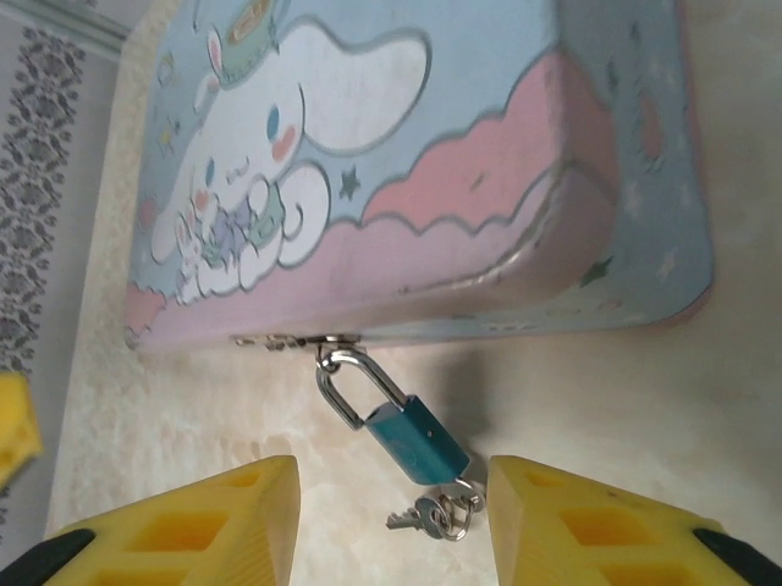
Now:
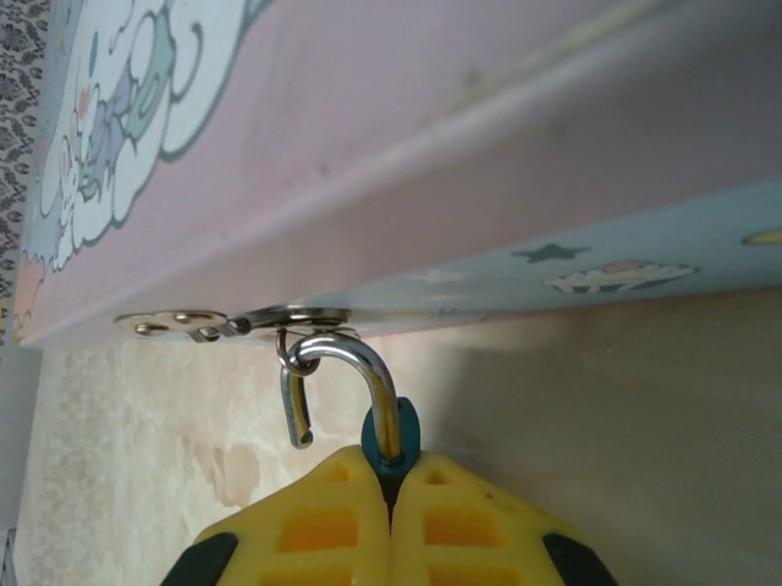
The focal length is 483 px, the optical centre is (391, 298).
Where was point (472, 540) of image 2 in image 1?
on the gripper
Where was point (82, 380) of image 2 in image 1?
[114, 407]
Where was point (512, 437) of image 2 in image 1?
[476, 394]
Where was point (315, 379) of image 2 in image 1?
[336, 375]
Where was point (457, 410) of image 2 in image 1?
[440, 382]
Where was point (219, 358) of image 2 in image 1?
[253, 370]
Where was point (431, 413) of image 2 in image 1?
[423, 386]
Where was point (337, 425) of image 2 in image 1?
[355, 406]
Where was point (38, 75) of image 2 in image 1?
[67, 137]
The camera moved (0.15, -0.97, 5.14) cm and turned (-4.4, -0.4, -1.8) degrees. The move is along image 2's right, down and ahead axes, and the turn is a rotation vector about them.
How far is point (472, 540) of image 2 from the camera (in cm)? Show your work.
Same point in image 1: it moves with the camera, so can't triangulate
Depth ≈ 7.2 cm
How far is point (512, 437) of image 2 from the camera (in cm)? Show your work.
Same point in image 1: (476, 394)
Lens distortion: small
Corrected for the turn = (476, 394) rotated by (4.4, 0.4, 1.8) degrees = (476, 359)
Disparity in y = 359 − 437 = -78 px
Pixels from centre = 359 − 298 = 61 px
Depth = (focal length × move down − pixels from centre × move ahead) ÷ disparity = (483 × (-0.97) − 61 × 5.14) ÷ (-78) = (-468.51 − 313.54) ÷ (-78) = -782.05 ÷ (-78) = 10.0 cm
